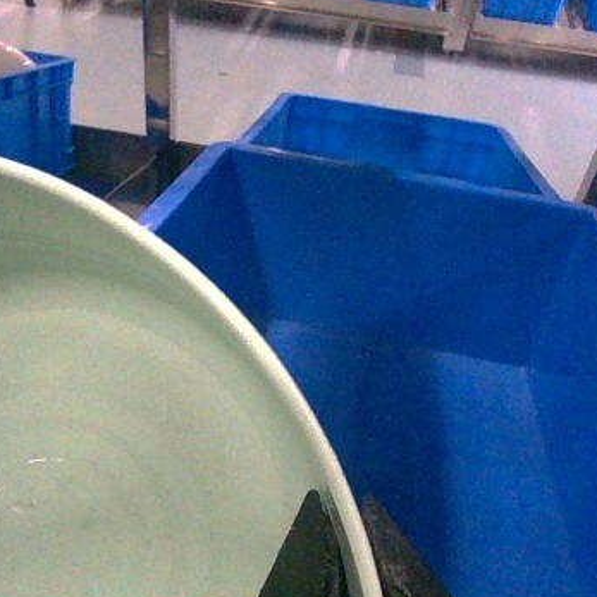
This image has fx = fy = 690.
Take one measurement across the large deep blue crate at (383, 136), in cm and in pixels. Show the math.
Actual size: about 33.3 cm
Edge pixels: (263, 115), (532, 163)
Size in the image = sqrt((532 - 263)^2 + (163 - 115)^2) = 273 px
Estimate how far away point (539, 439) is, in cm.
59.3
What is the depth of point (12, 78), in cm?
86.0
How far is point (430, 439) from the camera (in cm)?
57.9
